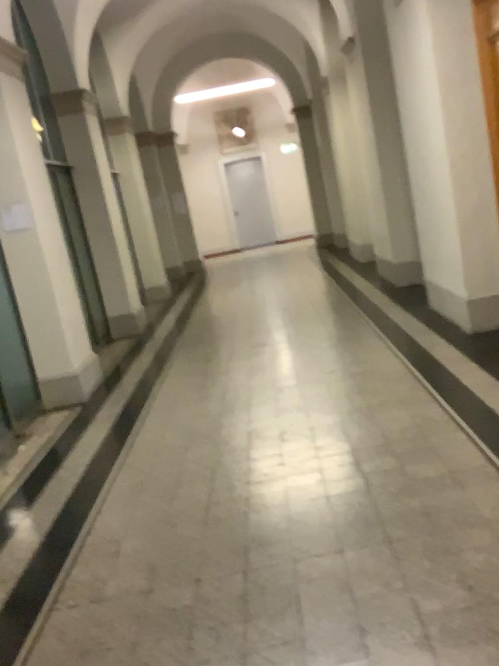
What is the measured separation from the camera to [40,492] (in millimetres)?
4800

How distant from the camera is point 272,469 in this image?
4.45m

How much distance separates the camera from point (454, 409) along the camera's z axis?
4772 mm

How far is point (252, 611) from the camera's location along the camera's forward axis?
2986 millimetres

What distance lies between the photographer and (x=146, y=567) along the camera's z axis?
3.57 metres

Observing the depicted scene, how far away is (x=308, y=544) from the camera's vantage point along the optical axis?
136 inches

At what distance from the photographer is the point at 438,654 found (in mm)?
2481
